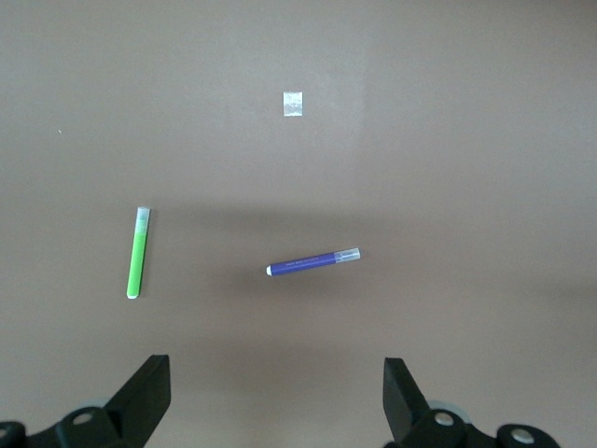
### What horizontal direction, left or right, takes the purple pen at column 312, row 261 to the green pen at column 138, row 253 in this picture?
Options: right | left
left

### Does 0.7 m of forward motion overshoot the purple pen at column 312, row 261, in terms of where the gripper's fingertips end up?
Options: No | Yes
Yes

